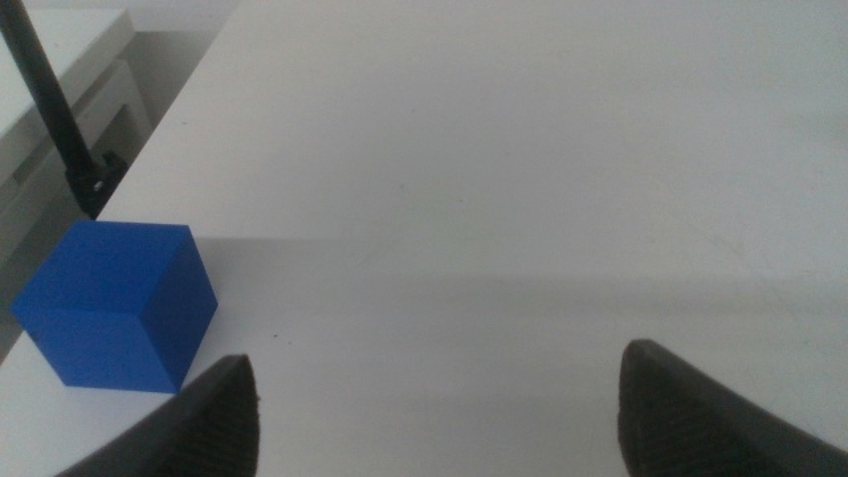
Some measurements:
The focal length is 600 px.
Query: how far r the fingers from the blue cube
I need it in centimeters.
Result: 14.8
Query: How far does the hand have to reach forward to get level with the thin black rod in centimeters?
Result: 31.5
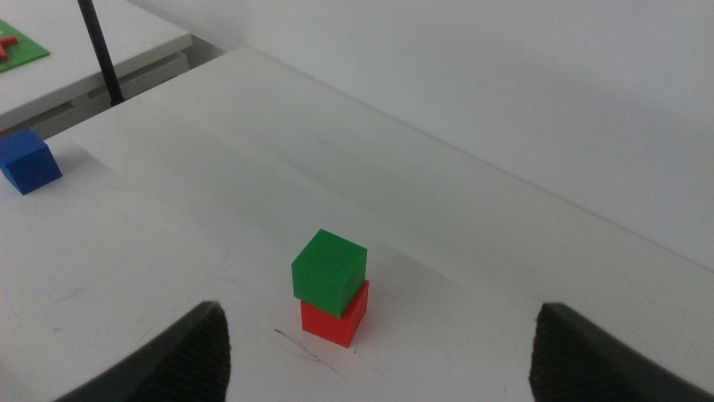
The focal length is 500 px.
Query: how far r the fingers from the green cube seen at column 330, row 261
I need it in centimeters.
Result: 31.0
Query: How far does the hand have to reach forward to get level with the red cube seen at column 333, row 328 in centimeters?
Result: 30.1
